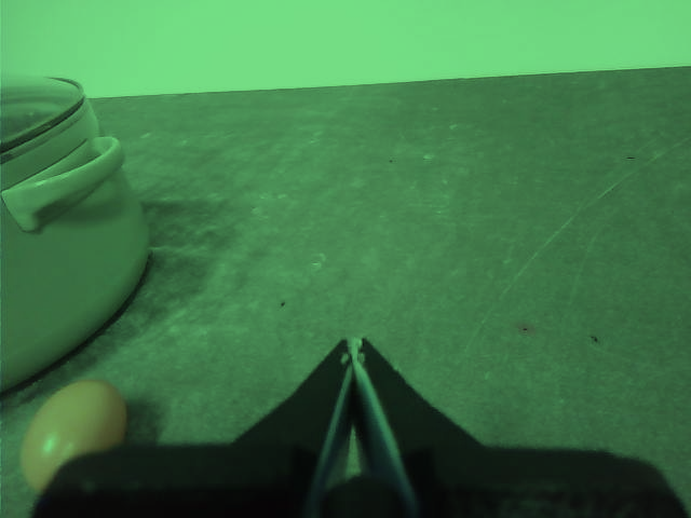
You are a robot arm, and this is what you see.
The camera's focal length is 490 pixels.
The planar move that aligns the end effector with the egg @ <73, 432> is 5.0 inches left and 3.3 inches down.
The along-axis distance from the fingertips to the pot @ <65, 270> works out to 5.7 inches.
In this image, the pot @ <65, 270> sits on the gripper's left.
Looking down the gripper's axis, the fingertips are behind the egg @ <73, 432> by 2.5 inches.
